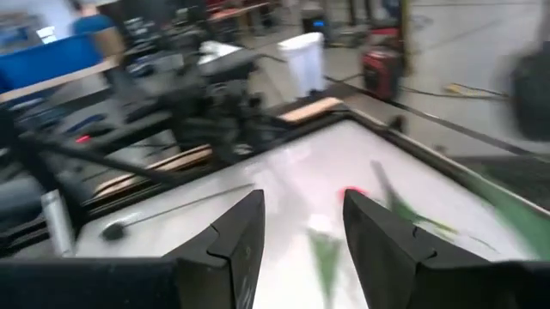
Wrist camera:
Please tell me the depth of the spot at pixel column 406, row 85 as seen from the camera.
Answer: About 295.9 cm from the camera.
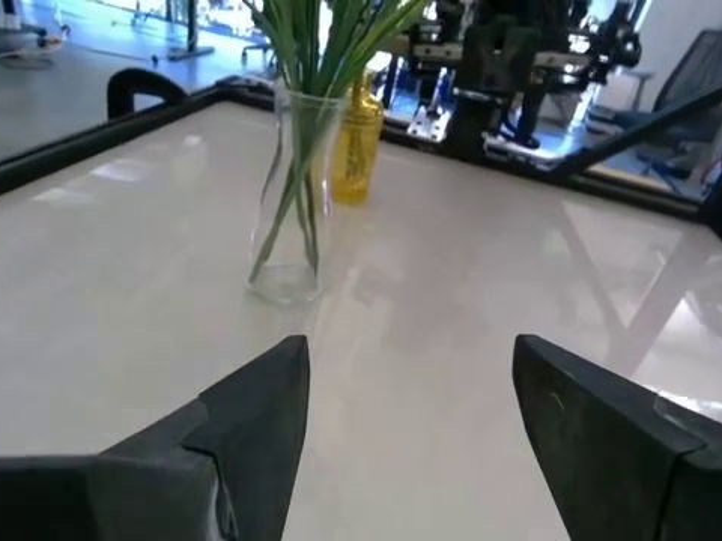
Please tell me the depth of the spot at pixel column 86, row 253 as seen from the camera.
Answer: About 35.0 cm from the camera.
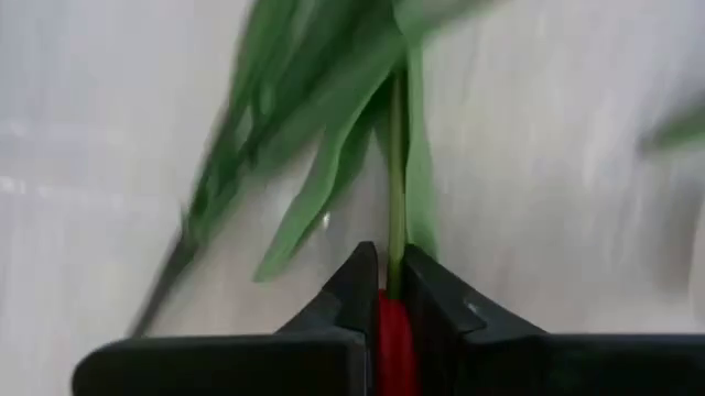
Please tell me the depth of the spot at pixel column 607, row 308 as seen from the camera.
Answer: About 9.9 cm from the camera.
